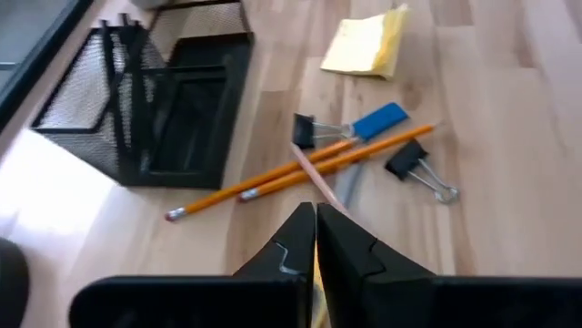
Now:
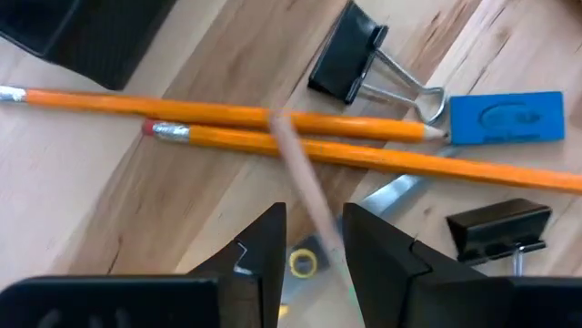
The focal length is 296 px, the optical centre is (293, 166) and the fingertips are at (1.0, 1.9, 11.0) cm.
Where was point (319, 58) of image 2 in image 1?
[294, 135]
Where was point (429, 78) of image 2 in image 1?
[341, 123]
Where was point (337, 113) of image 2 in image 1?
[312, 153]
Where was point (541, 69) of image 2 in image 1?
[381, 99]
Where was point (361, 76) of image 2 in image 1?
[313, 135]
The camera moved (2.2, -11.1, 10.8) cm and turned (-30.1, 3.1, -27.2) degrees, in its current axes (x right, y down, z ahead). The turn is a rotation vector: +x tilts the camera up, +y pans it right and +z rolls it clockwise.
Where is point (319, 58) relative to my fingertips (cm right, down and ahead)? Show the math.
In image 1: (294, 135)
Lens distortion: small
With the camera's turn undone = (294, 135) rotated by (30.1, -3.1, 27.2) degrees = (336, -41)
Disparity in y = -41 - 58 = -99 px
Pixels from centre = -41 - 166 = -207 px
Depth = (focal length * move down - pixels from centre * move ahead) / disparity = (296 * (-11.1) - (-207) * 10.8) / (-99) = (-3285.6 - (-2235.6)) / (-99) = -1050 / (-99) = 10.6 cm
Right of the camera = (x - centre x) * depth / focal length = (319 - 293) * 10.6 / 296 = 0.9 cm
Down from the camera = (y - centre y) * depth / focal length = (58 - 166) * 10.6 / 296 = -3.9 cm
Offset = (right, down, depth) - fingertips = (0.9, -3.9, 10.6) - (1.0, 1.9, 11.0) = (-0.1, -5.8, -0.4) cm
Between the fingers? no
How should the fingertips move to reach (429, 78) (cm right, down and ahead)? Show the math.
In image 1: (341, 123)
Lens distortion: small
With the camera's turn undone = (341, 123) rotated by (30.1, -3.1, 27.2) degrees = (393, -26)
Disparity in y = -26 - 78 = -104 px
Pixels from centre = -26 - 166 = -192 px
Depth = (focal length * move down - pixels from centre * move ahead) / disparity = (296 * (-11.1) - (-192) * 10.8) / (-104) = (-3285.6 - (-2073.6)) / (-104) = -1212 / (-104) = 11.7 cm
Right of the camera = (x - centre x) * depth / focal length = (429 - 293) * 11.7 / 296 = 5.4 cm
Down from the camera = (y - centre y) * depth / focal length = (78 - 166) * 11.7 / 296 = -3.5 cm
Offset = (right, down, depth) - fingertips = (5.4, -3.5, 11.7) - (1.0, 1.9, 11.0) = (4.4, -5.4, 0.7) cm
Between the fingers? no
